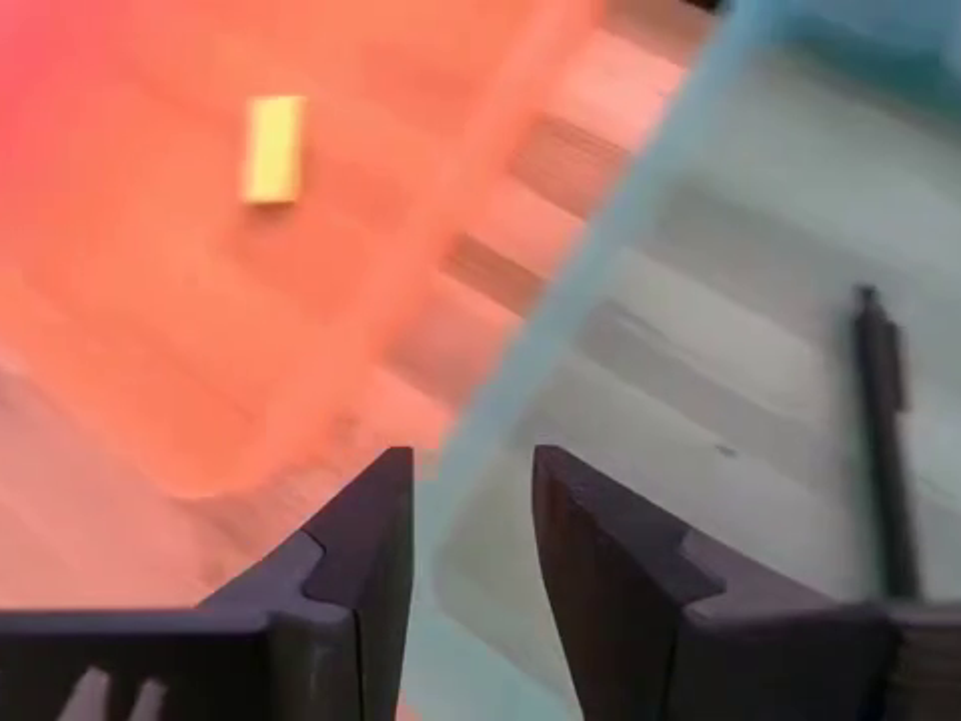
### Left or right: which way must the jaws travel to line up with the black pen at (879, 433)?
right

### how far forward along the gripper's pointing direction is the black pen at (879, 433) relative to the finger tips
Measure in cm.
10

